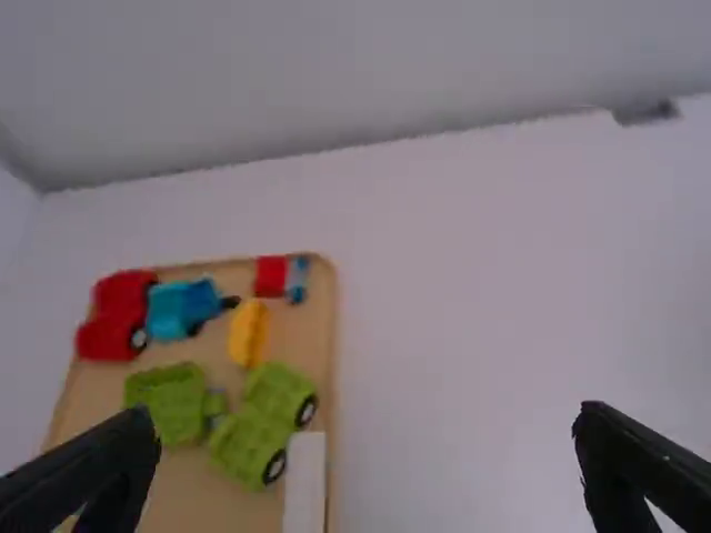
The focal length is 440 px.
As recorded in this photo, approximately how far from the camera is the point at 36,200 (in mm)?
561

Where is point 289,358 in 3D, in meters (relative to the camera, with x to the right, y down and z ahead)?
(-0.069, 0.080, 0.396)

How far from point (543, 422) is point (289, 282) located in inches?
9.87

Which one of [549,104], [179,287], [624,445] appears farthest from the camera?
[549,104]

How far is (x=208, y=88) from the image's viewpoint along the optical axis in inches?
18.57

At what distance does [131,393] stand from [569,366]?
36.3 centimetres

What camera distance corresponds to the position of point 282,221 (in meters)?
0.482

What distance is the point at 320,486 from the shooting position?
0.331m

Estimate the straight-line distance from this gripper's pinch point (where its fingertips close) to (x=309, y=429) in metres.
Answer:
0.285

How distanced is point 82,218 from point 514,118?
0.546 metres

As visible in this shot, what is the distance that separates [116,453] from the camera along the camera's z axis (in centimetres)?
7.9

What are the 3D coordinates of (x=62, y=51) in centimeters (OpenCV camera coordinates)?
(-30.1, -21.9, 42.8)

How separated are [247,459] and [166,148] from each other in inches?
15.56

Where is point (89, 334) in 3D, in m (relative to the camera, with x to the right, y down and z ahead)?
(-0.264, 0.061, 0.411)

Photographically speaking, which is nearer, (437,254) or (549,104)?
(437,254)

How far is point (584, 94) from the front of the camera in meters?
0.497

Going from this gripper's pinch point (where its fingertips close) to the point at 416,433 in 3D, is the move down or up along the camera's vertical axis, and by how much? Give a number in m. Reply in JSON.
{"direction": "down", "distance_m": 0.098}

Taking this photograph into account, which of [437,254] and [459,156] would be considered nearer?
[437,254]

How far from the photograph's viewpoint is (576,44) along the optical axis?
445mm

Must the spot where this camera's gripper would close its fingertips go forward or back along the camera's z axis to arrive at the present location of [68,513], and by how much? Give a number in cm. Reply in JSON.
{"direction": "back", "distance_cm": 2.6}

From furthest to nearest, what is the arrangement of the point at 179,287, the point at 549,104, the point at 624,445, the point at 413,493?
the point at 549,104 > the point at 179,287 > the point at 413,493 > the point at 624,445

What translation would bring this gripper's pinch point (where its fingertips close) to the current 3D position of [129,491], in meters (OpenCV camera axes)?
(-0.047, 0.009, -0.011)

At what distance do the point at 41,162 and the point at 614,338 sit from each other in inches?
26.66

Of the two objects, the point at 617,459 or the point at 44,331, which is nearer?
the point at 617,459

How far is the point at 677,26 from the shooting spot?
0.433 metres

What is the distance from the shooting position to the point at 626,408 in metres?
0.334

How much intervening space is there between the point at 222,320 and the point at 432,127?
0.332m
